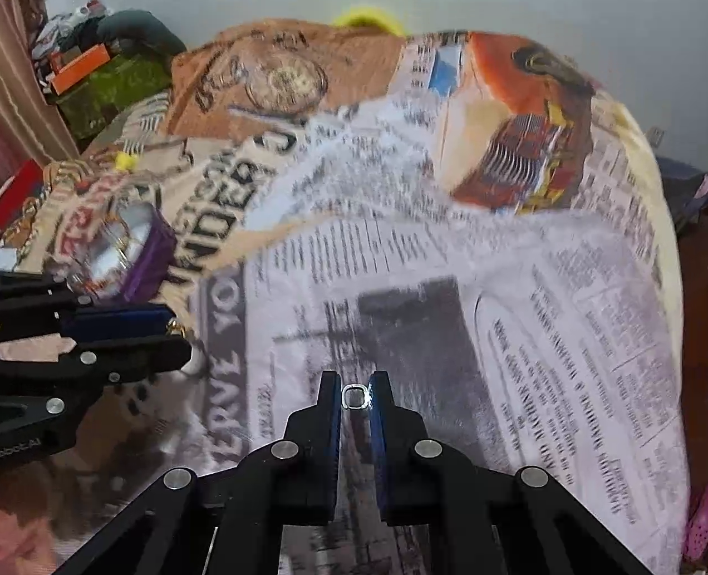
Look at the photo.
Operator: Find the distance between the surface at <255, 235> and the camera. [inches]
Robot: I'd say 9.3 inches.
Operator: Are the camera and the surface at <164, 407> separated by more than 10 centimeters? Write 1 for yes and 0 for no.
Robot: 1
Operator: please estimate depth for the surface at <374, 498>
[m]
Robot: Somewhere near 0.122 meters.
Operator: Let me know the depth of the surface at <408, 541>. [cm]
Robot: I'd say 10.8 centimeters.
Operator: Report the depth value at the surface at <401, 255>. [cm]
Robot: Its depth is about 19.2 centimeters.
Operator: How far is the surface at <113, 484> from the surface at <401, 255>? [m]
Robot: The distance is about 0.194 meters.
